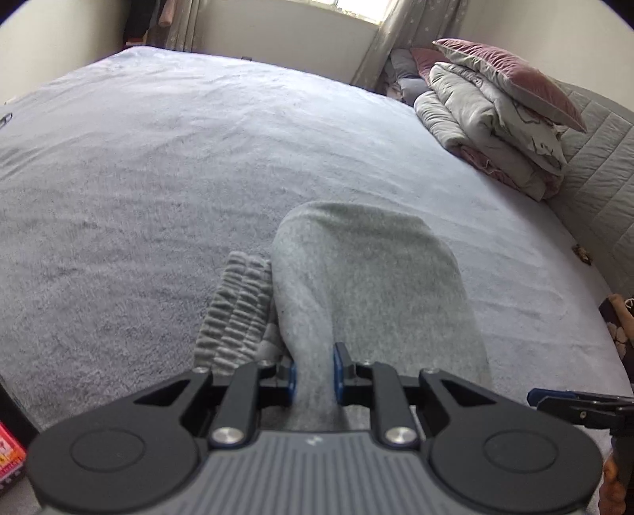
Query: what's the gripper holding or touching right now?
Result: it looks like it's touching the grey folded garment between its fingers.
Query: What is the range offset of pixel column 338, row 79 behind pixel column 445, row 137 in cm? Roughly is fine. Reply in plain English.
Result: Looks like 116 cm.
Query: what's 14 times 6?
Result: 14 times 6 is 84.
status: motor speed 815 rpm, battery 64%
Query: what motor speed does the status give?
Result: the motor speed is 815 rpm.
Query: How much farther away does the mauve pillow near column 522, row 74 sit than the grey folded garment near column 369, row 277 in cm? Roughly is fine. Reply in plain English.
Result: Roughly 34 cm farther from the camera.
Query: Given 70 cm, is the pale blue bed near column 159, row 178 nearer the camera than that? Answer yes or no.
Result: yes
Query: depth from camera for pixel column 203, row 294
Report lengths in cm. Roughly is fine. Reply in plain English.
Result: 22 cm or so.
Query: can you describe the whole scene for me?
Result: a black two-fingered gripper is reaching over a bed with a pale grey-blue cover, and a folded grey garment with a ribbed edge lies in front of it. folded bedding with a pink pillow on top sits by the padded headboard. there's a window and some curtains at the back of the room.
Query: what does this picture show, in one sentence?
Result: it shows a gripper at a folded grey garment on a neatly covered bed in a bedroom.
